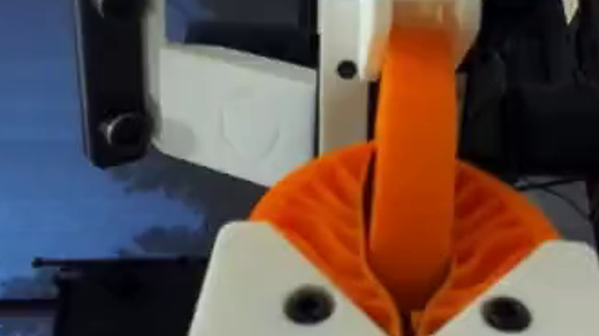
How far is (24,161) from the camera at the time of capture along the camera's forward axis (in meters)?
2.250

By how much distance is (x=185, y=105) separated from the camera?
328 mm

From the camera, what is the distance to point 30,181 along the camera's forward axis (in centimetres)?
223.7

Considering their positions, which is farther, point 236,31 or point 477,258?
point 236,31

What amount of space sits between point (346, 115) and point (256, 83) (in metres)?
0.053

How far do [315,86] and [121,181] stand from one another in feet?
6.678

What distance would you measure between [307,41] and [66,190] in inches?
79.78

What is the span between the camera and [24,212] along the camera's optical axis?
221.8 centimetres

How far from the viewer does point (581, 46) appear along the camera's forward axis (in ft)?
1.460

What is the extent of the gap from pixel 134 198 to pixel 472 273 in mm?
2156

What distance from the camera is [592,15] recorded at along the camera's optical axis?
425mm

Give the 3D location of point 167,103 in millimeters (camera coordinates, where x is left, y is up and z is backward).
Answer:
(63, 32, -334)

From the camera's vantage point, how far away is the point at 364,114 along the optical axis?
26.6 centimetres

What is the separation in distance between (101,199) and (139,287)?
1.260 ft

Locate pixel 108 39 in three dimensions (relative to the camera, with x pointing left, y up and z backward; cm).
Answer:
(8.8, 6.1, -32.2)

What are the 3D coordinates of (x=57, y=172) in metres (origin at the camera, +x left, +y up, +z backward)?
(0.755, -0.009, -2.244)

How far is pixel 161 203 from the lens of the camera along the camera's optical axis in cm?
222.4

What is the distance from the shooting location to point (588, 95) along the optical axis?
15.71 inches

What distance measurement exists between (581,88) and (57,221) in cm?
203.6
